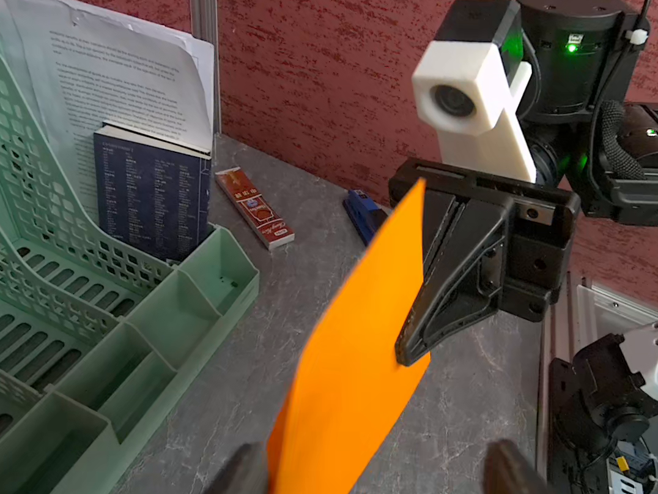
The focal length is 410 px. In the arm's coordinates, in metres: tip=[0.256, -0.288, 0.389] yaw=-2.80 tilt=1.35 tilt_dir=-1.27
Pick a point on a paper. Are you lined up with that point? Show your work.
Paper: pixel (353, 373)
Going straight down, the gripper lands: below the image
Offset right in the image ≈ -0.002 m
Offset up in the image ≈ 0.040 m
Image right, in the arm's axes = (cos(yaw), sin(yaw)) = (cos(-2.80), sin(-2.80)) = (-0.942, -0.335)
Image up, in the arm's axes = (-sin(yaw), cos(yaw)) = (0.335, -0.942)
Move = offset right * image right + offset up * image up = -0.002 * (-0.942, -0.335) + 0.040 * (0.335, -0.942) = (0.015, -0.037) m
Goal = tip + move = (0.256, -0.288) + (0.015, -0.037) = (0.271, -0.325) m
Length of the move = sqrt(0.015^2 + (-0.037)^2) = 0.040 m
Lined up (within 0.02 m)? 0.040 >= 0.02, so no
